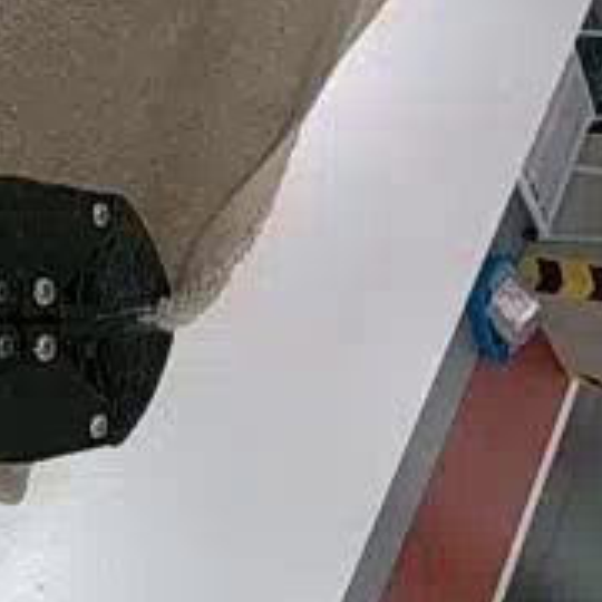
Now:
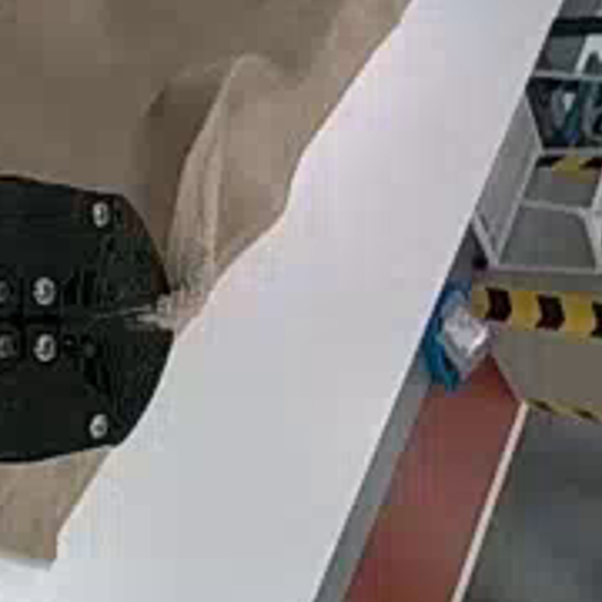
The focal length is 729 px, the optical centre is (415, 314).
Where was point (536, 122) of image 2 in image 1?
[589, 85]
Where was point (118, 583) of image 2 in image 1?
[125, 556]
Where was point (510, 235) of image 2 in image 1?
[561, 203]
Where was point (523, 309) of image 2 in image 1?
[575, 280]
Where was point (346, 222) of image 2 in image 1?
[385, 155]
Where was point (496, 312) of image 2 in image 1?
[547, 284]
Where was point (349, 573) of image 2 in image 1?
[396, 548]
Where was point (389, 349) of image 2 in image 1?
[435, 302]
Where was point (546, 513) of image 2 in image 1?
[597, 491]
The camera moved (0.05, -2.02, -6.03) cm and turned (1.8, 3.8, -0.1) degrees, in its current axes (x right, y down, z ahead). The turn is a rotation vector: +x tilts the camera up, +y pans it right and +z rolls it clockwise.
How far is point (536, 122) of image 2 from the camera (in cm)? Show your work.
Same point in image 1: (589, 85)
Lens distortion: small
Without the rotation = (589, 85) rotated by (-1.8, -3.8, 0.1) degrees = (538, 113)
Disparity in y = 113 − 122 = -9 px, too small to triangulate
Estimated depth ≈ 274.7 cm
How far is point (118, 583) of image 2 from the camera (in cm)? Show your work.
Same point in image 1: (125, 556)
Lens distortion: small
Without the rotation = (125, 556) rotated by (-1.8, -3.8, 0.1) degrees = (63, 589)
Disparity in x = 63 − 118 = -55 px
Pixels from centre = 63 − 415 = -352 px
Depth = (focal length × move right − pixels from centre × move ahead) ÷ disparity = (729 × 0.05 − (-352) × (-6.03)) ÷ (-55) = (36.45 − 2122.56) ÷ (-55) = -2086.11 ÷ (-55) = 37.9 cm
